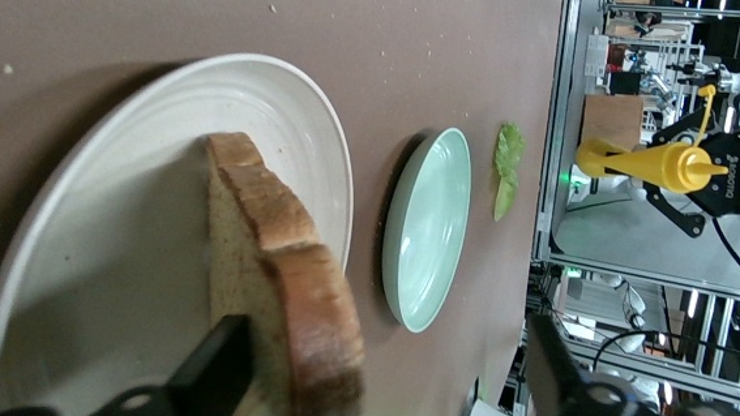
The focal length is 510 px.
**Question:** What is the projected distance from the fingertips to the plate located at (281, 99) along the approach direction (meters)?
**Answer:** Close to 0.093 m.

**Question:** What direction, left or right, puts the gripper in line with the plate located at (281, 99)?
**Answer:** My answer: left.

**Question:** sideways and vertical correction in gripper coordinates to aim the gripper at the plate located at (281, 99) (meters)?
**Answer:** Go 0.060 m to the left and 0.073 m up.

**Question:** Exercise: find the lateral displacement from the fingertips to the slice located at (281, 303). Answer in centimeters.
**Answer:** Approximately 2.4 cm to the left.

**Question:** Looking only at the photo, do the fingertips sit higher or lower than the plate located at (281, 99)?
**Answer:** In the photo, the fingertips appear lower than the plate located at (281, 99).

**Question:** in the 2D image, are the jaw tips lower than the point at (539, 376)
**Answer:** No.

